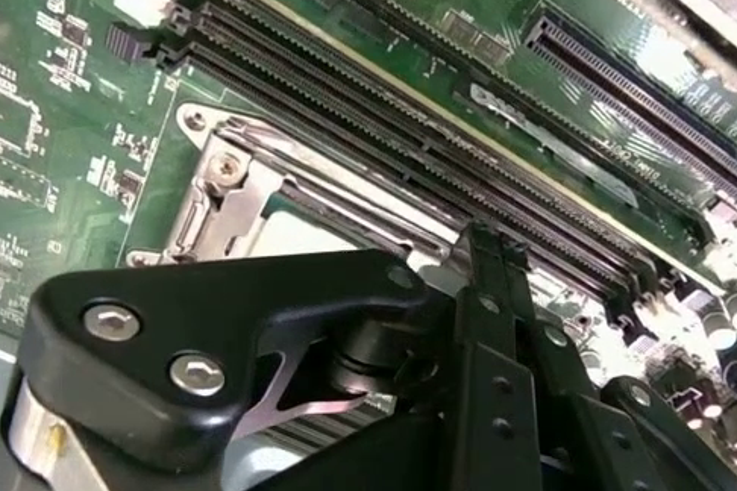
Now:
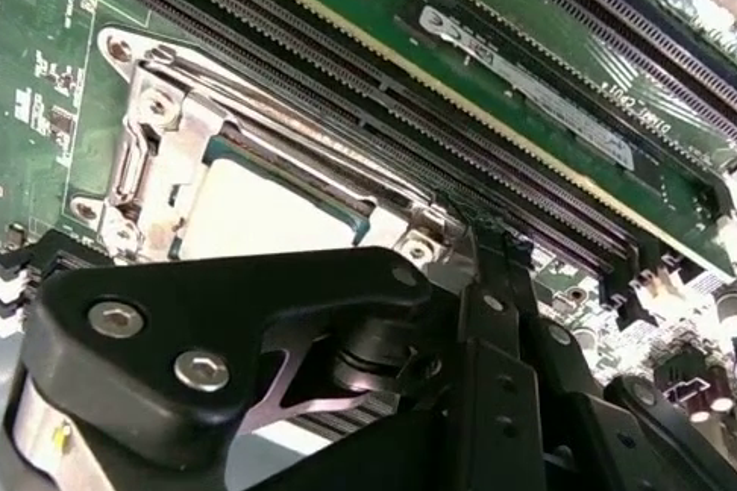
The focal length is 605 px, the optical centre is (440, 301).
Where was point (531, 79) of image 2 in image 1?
[553, 138]
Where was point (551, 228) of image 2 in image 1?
[562, 260]
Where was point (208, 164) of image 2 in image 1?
[265, 217]
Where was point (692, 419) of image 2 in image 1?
[687, 424]
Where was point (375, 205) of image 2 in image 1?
[411, 248]
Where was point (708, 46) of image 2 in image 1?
[688, 110]
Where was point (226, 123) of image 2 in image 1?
[285, 181]
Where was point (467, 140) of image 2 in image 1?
[495, 189]
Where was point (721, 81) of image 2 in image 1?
[698, 134]
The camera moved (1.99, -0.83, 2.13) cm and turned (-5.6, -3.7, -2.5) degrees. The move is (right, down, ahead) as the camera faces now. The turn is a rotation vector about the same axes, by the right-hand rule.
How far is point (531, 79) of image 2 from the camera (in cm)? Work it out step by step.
Same point in image 1: (553, 138)
Lens distortion: small
Without the rotation = (553, 138) rotated by (5.6, 3.7, 2.5) degrees = (607, 76)
Parallax in x = 607 − 531 = 76 px
Pixels from centre = 607 − 440 = 167 px
Depth = (focal length × move right − pixels from centre × move ahead) / parallax = (605 × 1.99 − 167 × 2.13) / 76 = (1203.95 − 355.71) / 76 = 848.24 / 76 = 11.2 cm
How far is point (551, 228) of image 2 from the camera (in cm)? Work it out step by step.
Same point in image 1: (562, 260)
Lens distortion: small
Without the rotation = (562, 260) rotated by (5.6, 3.7, 2.5) degrees = (608, 205)
Parallax in x = 608 − 551 = 57 px
Pixels from centre = 608 − 440 = 168 px
Depth = (focal length × move right − pixels from centre × move ahead) / parallax = (605 × 1.99 − 168 × 2.13) / 57 = (1203.95 − 357.84) / 57 = 846.11 / 57 = 14.8 cm
